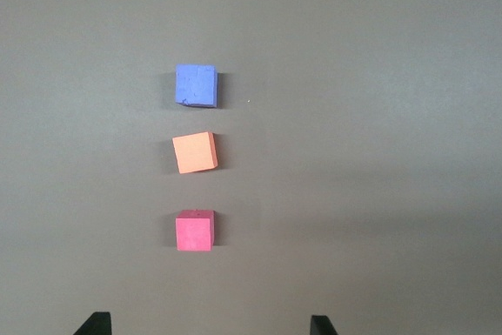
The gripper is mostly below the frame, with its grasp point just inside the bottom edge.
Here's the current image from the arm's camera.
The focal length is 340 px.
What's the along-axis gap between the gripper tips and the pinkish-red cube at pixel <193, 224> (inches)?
16.5 inches
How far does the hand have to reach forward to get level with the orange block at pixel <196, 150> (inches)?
15.6 inches
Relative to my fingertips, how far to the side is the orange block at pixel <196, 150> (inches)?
left: 1.9 inches
